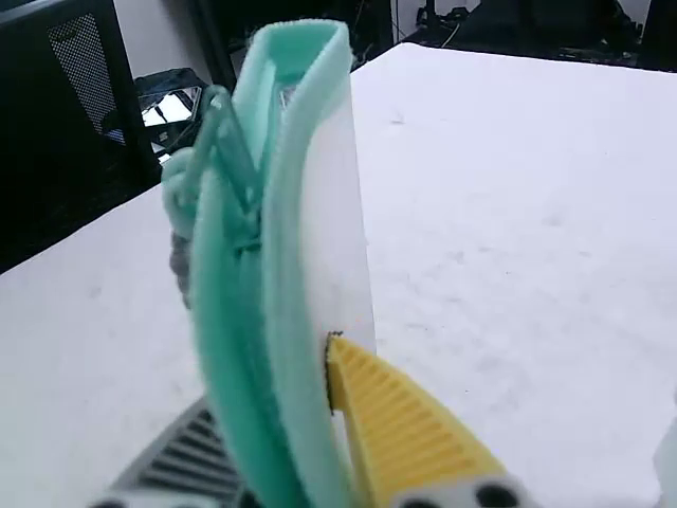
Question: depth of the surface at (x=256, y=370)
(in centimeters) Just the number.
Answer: 12.5

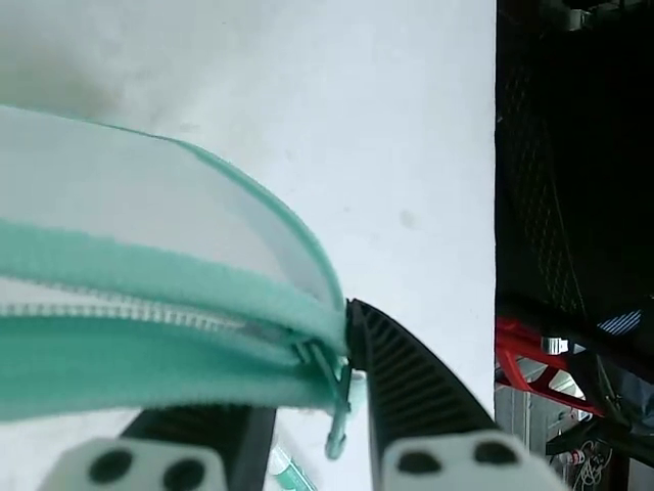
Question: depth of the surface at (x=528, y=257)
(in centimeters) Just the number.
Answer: 66.7

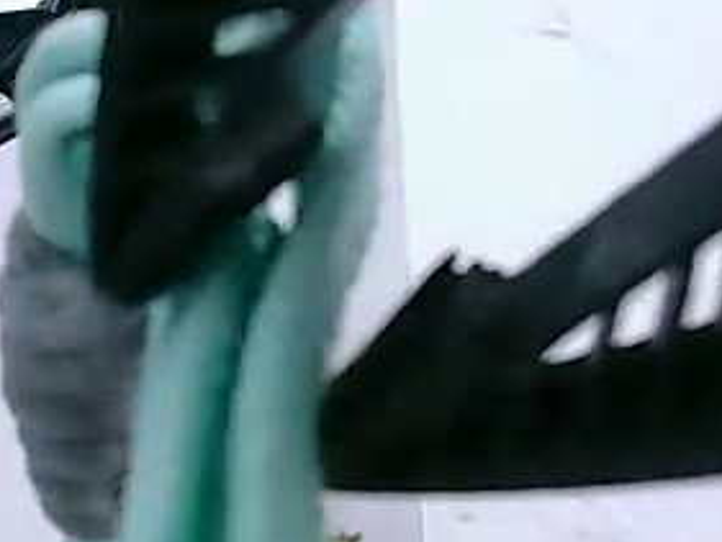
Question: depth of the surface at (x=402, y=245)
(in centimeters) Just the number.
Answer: 45.6

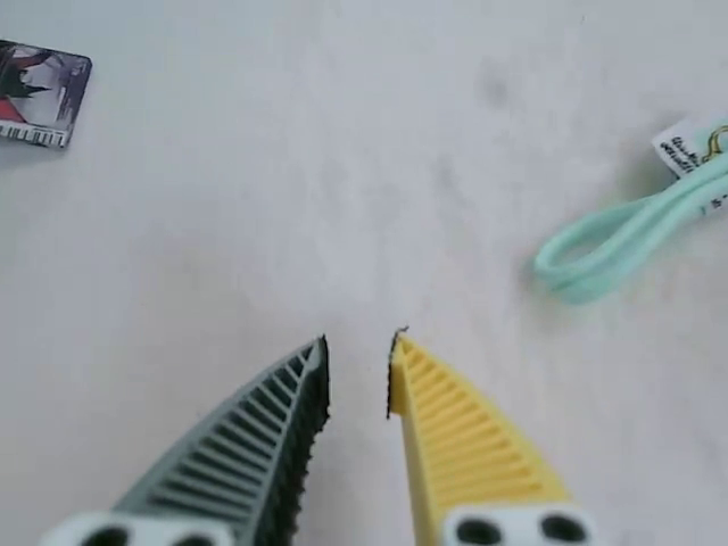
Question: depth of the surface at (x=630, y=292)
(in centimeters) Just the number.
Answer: 16.0

